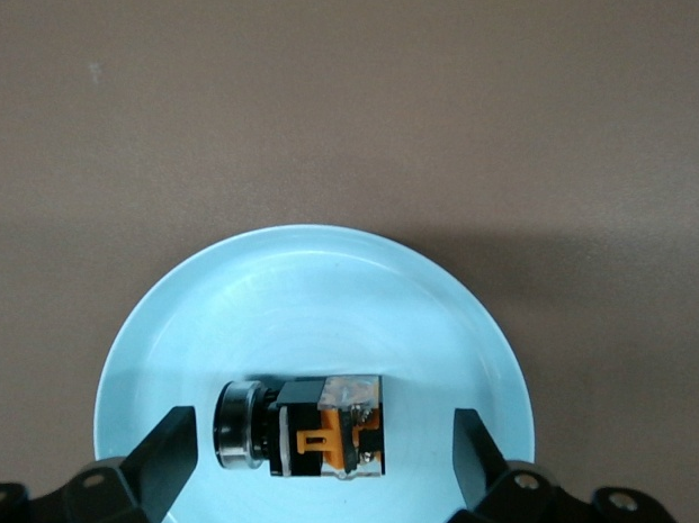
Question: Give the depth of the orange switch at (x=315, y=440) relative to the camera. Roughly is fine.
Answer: Roughly 17 cm.

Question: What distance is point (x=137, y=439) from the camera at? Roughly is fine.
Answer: Roughly 20 cm.

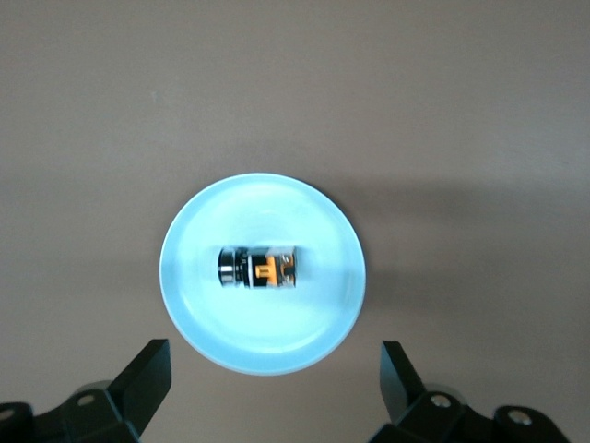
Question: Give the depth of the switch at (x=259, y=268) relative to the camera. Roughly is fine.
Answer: Roughly 30 cm.

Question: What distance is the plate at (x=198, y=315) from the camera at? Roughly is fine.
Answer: Roughly 34 cm.

